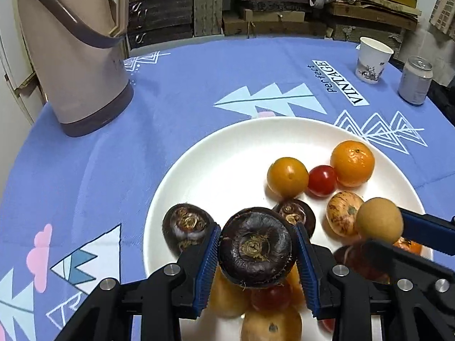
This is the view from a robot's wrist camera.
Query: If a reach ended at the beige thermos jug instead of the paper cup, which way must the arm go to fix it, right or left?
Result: Right
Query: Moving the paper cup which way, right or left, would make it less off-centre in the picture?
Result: Left
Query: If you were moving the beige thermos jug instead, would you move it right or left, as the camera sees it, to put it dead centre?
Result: Right
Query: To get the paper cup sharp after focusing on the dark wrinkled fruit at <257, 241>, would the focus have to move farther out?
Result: Yes
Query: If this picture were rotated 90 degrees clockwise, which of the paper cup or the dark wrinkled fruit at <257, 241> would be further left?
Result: The dark wrinkled fruit
